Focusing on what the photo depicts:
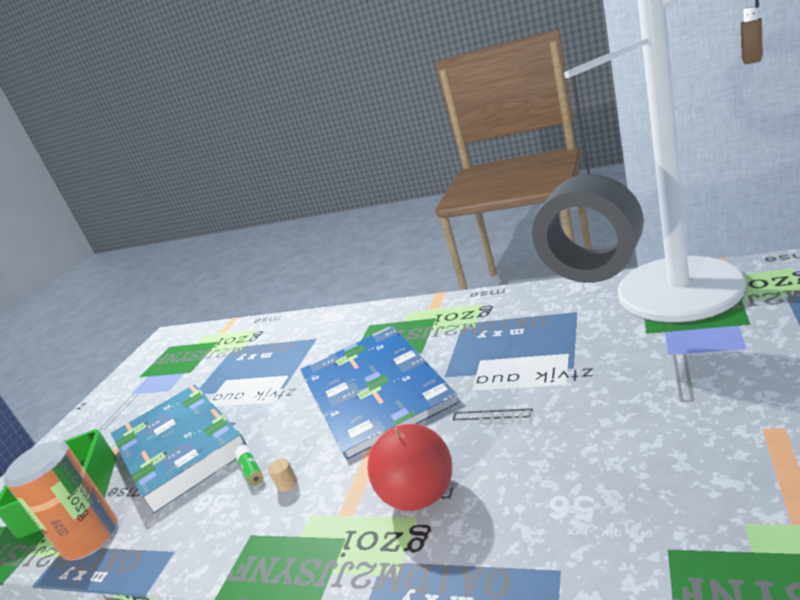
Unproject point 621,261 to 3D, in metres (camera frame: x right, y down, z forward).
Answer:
(0.235, -0.041, 0.659)

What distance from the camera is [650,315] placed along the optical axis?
0.763 metres

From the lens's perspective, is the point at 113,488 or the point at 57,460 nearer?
the point at 57,460

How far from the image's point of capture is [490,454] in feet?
2.120

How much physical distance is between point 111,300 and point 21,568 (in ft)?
10.530

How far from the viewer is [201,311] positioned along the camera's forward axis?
3.086m

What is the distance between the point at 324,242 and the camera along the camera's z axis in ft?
11.313

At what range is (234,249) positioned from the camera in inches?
150.04

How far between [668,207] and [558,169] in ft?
4.332

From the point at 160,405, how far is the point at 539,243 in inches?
22.50

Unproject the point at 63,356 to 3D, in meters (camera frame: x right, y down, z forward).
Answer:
(-1.675, 0.281, 3.095)

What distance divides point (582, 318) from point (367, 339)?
11.91 inches

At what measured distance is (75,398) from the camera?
264.0 centimetres

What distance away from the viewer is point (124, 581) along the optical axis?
2.097 feet

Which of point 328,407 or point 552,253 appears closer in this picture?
point 552,253

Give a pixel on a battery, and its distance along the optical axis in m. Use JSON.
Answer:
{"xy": [248, 465], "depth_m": 0.718}

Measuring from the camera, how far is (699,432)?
591mm

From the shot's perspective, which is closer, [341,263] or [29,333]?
[341,263]
